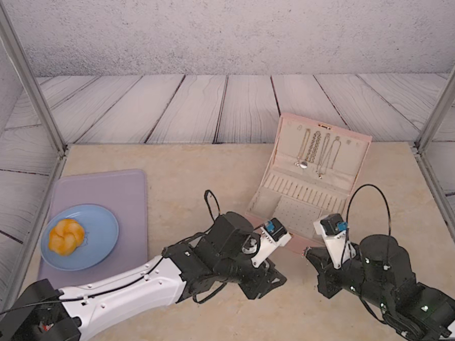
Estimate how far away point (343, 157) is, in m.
0.961
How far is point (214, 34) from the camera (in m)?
0.990
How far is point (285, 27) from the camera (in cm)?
97.2
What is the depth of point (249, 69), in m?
1.064
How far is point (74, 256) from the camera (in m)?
0.963
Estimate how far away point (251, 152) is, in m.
1.216
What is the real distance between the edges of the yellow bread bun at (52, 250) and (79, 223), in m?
0.092
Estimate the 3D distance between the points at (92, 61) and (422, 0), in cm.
85.0
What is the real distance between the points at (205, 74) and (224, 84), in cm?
6.3
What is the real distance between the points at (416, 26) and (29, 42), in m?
0.995
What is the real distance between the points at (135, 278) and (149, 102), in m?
0.719
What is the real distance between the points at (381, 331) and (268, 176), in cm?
45.9
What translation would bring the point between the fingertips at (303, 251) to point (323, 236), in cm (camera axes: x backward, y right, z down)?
9.6, 1.4, -4.6
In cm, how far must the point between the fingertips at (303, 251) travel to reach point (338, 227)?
13.9
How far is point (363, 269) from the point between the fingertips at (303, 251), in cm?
17.6
